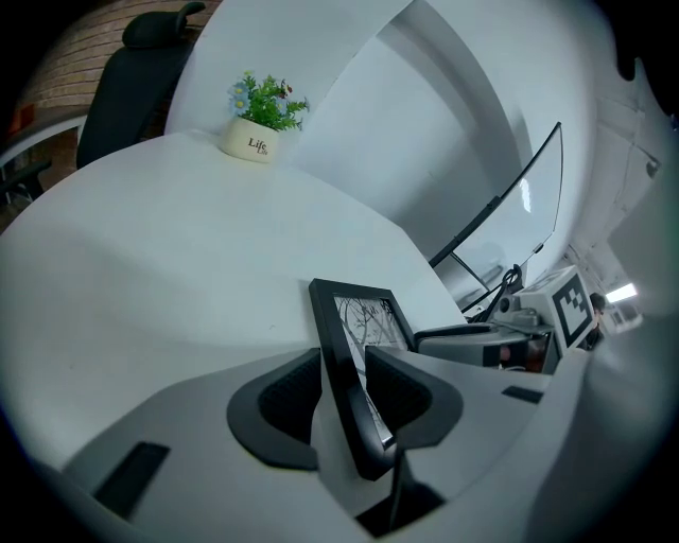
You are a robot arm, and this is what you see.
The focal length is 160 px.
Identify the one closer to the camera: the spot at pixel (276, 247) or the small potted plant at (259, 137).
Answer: the spot at pixel (276, 247)
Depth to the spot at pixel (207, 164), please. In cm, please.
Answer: 18.1 centimeters
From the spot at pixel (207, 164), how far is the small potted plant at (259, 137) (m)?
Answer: 0.124 meters
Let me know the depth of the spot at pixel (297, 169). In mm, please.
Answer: 410 millimeters
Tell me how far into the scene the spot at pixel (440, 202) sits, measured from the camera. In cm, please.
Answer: 78.1 centimeters
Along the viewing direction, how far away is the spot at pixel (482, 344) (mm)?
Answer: 102 millimeters
